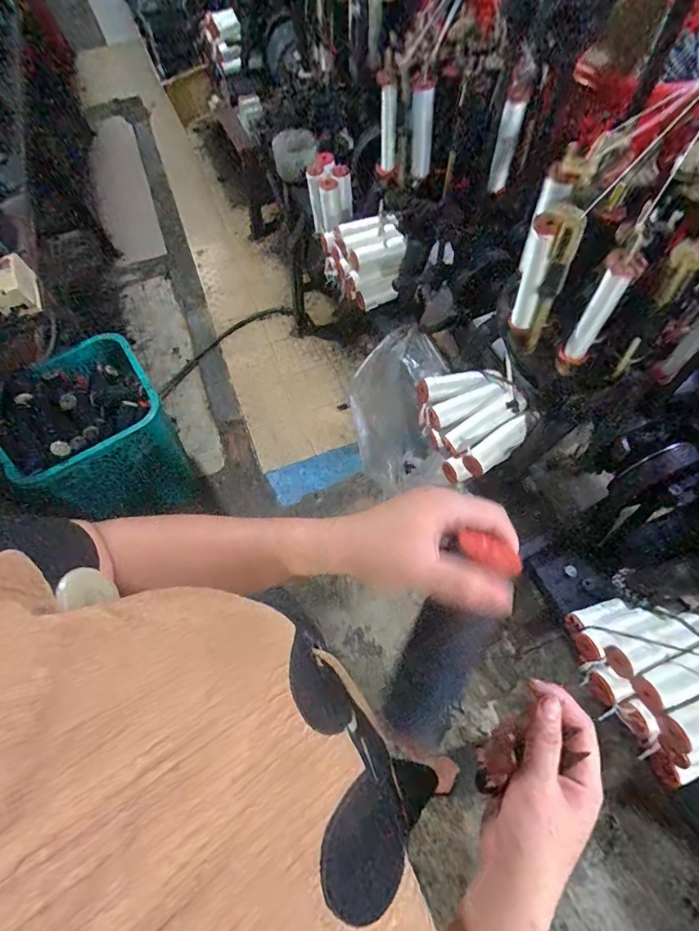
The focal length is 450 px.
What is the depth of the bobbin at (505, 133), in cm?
76.2
